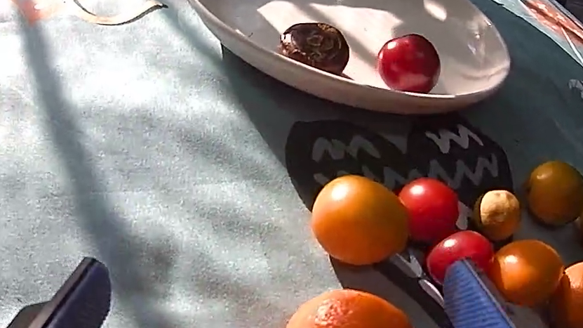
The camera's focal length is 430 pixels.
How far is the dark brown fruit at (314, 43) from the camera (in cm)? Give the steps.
Physical span ≈ 4.2 cm
Edges: (284, 33), (349, 55)
Span in the image = sqrt((349 - 284)^2 + (55 - 33)^2) = 69 px
Depth = focal length * physical span / span in the image = 430 * 4.2 / 69 = 26.2 cm
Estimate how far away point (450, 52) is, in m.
0.336
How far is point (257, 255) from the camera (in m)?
0.180
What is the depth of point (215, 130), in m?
0.225
